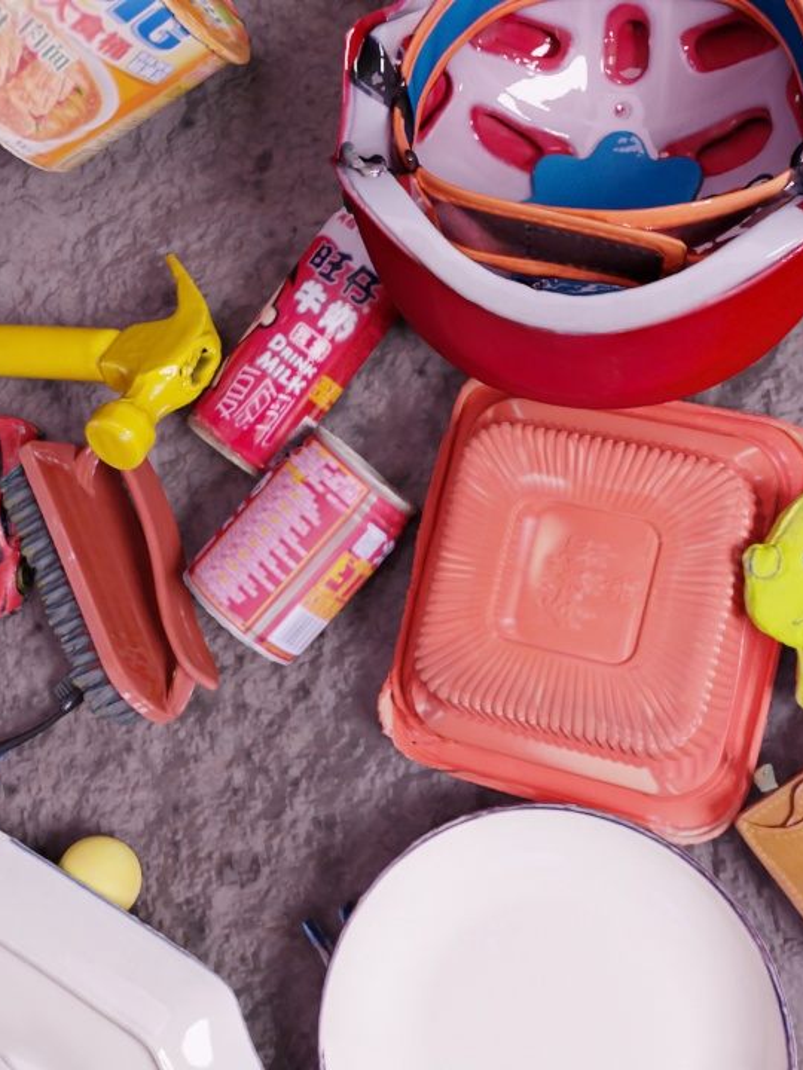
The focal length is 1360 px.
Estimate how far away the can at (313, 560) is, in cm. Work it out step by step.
Edges: (372, 466), (229, 632)
Real size ~ 10.0 cm
Size in the image = sqrt((372 - 229)**2 + (632 - 466)**2) = 219 px
Depth = focal length * real size / size in the image = 1360 * 10.0 / 219 = 62.1 cm
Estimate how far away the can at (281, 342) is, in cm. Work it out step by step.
Edges: (355, 222), (198, 436)
Real size ~ 12.5 cm
Size in the image = sqrt((355 - 198)**2 + (436 - 222)**2) = 265 px
Depth = focal length * real size / size in the image = 1360 * 12.5 / 265 = 64.2 cm
